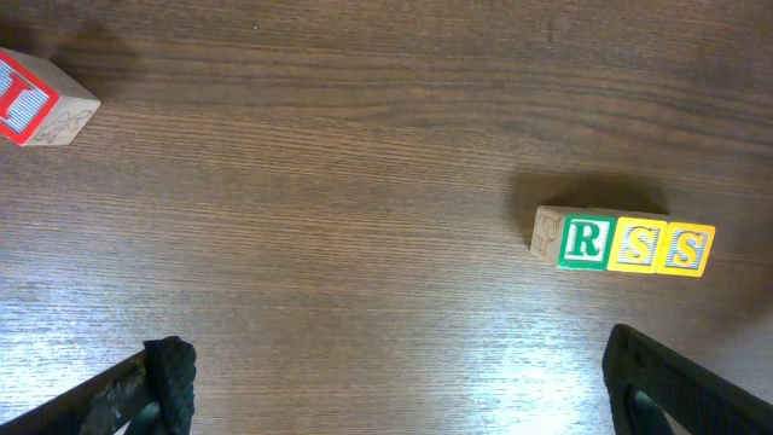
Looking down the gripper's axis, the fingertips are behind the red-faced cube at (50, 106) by 100mm.
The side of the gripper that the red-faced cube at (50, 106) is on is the left.
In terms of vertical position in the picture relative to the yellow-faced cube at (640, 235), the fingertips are further down.
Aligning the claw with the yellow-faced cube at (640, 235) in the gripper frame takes 139mm to the right and 30mm down.
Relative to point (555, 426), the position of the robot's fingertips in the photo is higher.
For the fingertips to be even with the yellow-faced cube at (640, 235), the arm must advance 117mm.
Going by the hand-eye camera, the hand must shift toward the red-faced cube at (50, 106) up.
